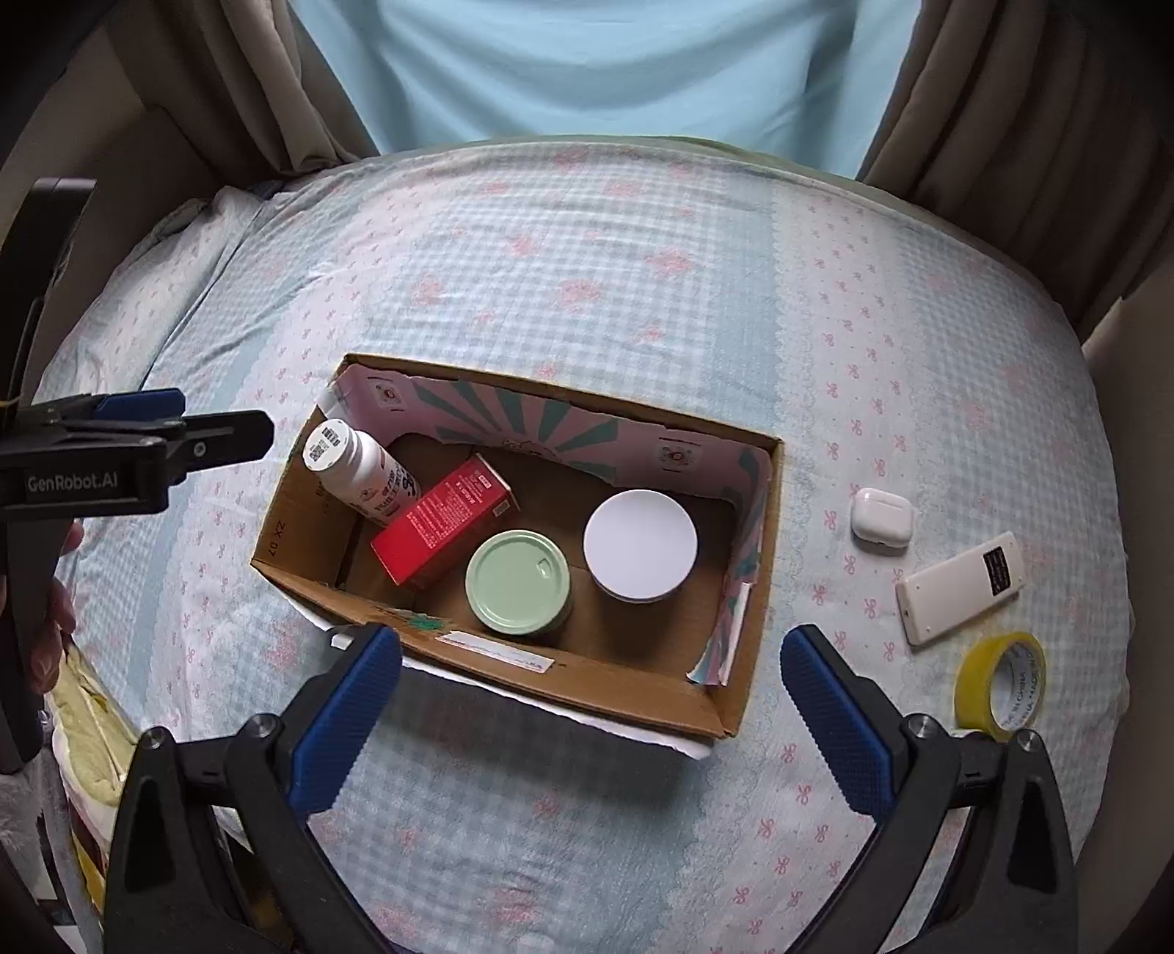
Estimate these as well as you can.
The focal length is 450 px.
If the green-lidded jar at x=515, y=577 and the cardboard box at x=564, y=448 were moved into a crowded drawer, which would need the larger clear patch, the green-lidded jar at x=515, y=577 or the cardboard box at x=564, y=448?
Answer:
the cardboard box
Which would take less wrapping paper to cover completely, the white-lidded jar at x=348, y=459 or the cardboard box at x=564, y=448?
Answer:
the white-lidded jar
